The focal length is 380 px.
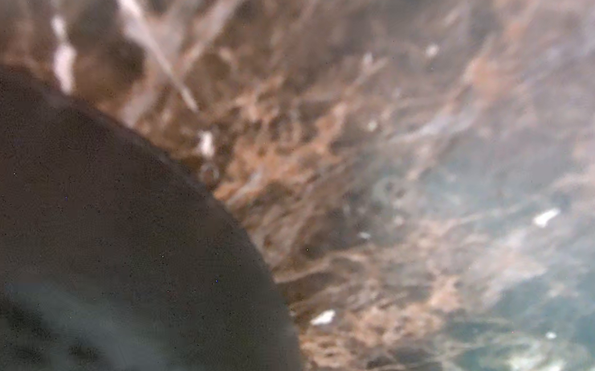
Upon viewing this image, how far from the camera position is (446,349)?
79 millimetres

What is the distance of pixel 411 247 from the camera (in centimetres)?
6.5

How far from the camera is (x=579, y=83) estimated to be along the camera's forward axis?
0.055 metres

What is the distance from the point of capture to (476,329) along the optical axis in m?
0.077

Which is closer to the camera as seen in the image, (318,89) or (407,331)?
(318,89)

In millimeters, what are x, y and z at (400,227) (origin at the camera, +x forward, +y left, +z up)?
(63, -15, -6)

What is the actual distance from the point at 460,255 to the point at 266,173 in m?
0.035

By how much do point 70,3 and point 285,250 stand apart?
0.043 meters

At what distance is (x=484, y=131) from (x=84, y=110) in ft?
0.171

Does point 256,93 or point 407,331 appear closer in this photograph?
point 256,93

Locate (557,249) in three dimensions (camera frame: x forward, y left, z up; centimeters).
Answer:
(6.9, -4.1, -1.0)

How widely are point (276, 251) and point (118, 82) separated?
1.30 inches

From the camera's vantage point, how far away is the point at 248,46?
0.046 m

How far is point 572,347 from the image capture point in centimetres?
8.3

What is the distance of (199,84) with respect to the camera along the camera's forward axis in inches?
1.86

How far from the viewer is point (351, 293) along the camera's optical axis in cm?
6.9

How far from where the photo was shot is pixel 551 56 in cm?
5.2

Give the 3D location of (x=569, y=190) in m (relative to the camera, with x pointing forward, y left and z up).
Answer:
(0.063, -0.038, -0.001)

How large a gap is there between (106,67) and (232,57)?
1.5 centimetres
